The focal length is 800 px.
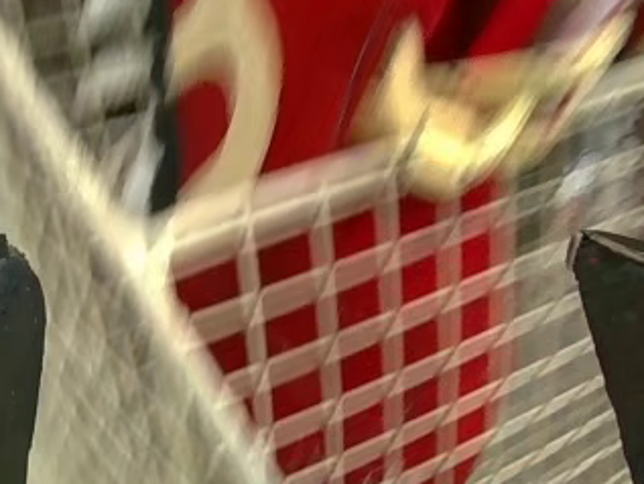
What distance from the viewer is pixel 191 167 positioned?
5.20 inches

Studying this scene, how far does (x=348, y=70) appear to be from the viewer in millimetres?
113

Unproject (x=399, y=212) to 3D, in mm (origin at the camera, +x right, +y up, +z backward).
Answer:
(12, 5, -129)

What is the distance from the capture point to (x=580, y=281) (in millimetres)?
106

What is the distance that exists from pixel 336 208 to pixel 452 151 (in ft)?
0.061

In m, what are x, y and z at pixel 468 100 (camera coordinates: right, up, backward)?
(0.021, 0.020, -0.117)

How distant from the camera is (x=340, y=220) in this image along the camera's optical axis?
12.5 cm

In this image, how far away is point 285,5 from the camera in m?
0.112

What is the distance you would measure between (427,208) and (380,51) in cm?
2.9

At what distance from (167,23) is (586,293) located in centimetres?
7.7

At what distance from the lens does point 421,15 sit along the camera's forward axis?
0.361ft

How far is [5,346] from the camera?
7.8 cm

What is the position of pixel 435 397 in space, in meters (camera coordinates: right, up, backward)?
(0.021, -0.029, -0.154)

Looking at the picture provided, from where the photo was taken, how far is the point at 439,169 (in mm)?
118

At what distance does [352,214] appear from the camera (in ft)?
0.407
